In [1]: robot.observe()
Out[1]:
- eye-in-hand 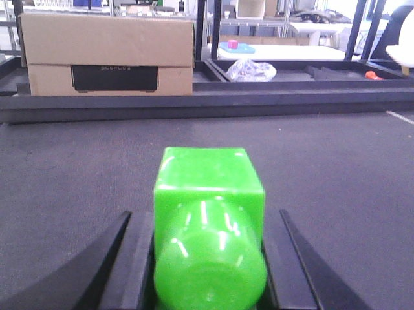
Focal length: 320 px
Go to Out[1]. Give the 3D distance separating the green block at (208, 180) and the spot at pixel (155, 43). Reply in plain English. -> Approximately 0.853 meters.
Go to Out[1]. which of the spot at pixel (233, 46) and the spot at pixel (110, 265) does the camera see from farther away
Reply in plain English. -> That would be the spot at pixel (233, 46).
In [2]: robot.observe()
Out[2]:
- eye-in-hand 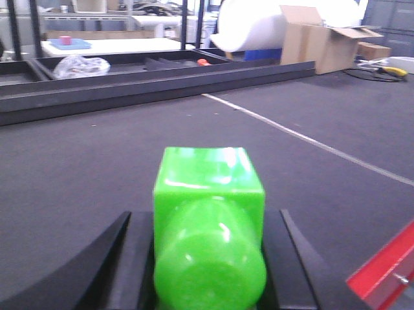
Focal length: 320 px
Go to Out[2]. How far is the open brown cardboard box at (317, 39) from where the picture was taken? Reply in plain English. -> Estimated at 1.551 meters.
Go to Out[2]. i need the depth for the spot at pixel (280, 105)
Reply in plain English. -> Roughly 1.226 meters.
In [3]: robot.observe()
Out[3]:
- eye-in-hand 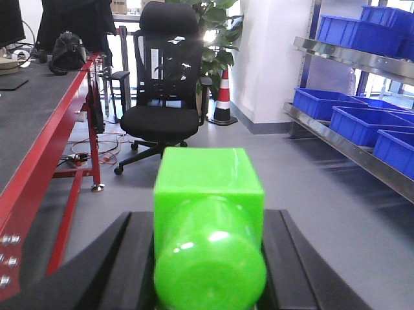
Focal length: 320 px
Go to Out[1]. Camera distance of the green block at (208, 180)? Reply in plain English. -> Somewhere near 0.099 meters.
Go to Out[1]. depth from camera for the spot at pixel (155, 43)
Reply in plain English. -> I'd say 0.894 meters.
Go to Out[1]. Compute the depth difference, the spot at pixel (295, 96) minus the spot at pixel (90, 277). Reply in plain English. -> About 0.948 meters further away.
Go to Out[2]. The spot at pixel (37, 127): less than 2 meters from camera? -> yes
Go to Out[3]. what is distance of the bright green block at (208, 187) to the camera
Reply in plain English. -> Roughly 0.091 meters.
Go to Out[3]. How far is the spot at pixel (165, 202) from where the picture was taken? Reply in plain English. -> Looks like 0.090 meters.
